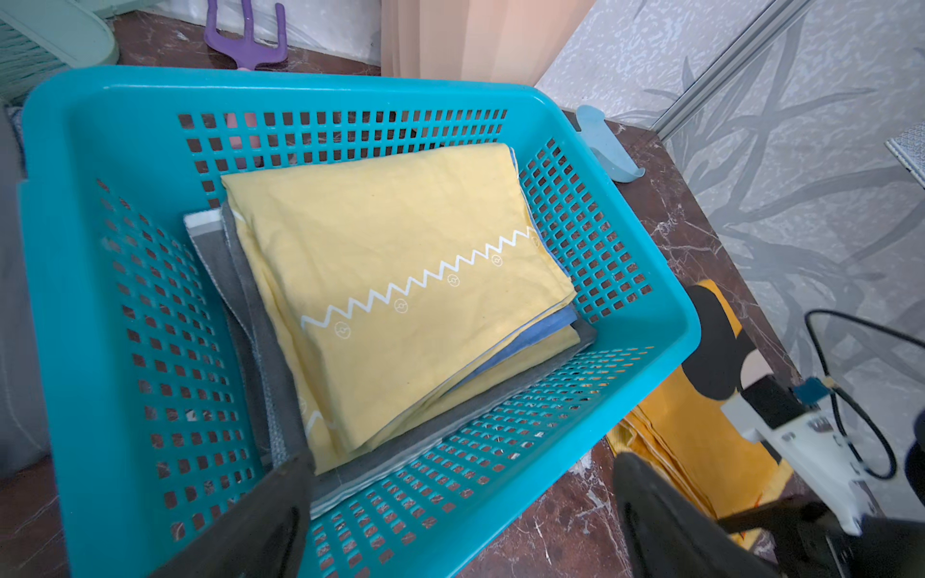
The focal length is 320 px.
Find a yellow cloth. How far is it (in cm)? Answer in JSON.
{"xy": [351, 233], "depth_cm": 23.4}
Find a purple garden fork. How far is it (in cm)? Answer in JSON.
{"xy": [248, 53], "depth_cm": 32.2}
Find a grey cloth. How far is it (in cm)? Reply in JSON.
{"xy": [348, 478], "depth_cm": 19.3}
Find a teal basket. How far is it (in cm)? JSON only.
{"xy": [133, 147], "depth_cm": 16.9}
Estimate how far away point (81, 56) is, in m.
0.26
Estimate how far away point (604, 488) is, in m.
0.28
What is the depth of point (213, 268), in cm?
21.0
